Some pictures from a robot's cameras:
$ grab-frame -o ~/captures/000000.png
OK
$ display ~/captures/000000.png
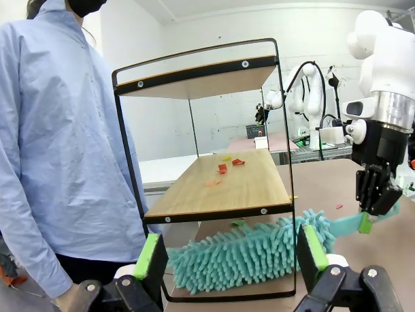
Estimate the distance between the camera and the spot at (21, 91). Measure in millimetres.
342 mm
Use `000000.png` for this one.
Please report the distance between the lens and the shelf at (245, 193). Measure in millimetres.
362 mm
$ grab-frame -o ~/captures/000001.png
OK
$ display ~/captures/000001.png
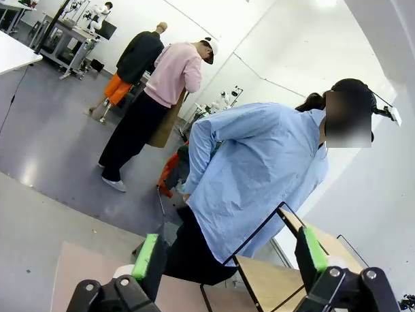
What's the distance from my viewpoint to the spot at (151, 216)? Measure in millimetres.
2348 mm
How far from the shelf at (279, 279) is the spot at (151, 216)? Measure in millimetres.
1871 mm
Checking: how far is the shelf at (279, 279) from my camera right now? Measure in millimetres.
658 mm
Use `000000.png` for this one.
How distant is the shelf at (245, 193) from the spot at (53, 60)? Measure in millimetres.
428 mm
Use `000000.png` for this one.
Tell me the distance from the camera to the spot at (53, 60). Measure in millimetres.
385 mm
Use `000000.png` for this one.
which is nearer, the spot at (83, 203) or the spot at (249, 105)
the spot at (83, 203)
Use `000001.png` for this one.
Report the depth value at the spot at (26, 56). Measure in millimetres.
1155 mm
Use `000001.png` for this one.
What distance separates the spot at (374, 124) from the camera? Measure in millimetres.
1852 mm
